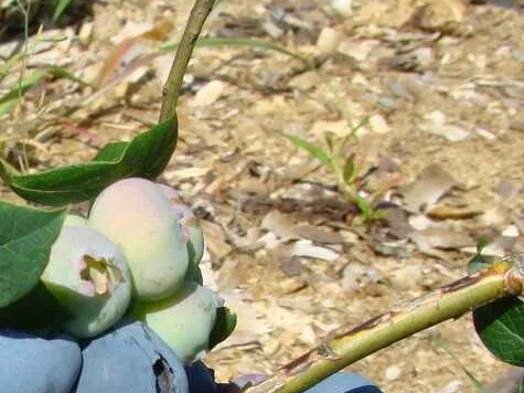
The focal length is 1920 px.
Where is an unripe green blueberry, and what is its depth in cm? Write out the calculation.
Location: (145, 234)
Edge pixels: (117, 182), (172, 290)
Apparent size = sqrt((172 - 117)**2 + (290 - 182)**2) = 121 px
Physical size ~ 1.4 cm
Depth = focal length * physical size / apparent size = 1920 * 1.4 / 121 = 22.2 cm
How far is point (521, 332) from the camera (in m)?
0.251
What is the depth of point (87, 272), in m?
0.209
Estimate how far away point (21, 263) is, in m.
0.200
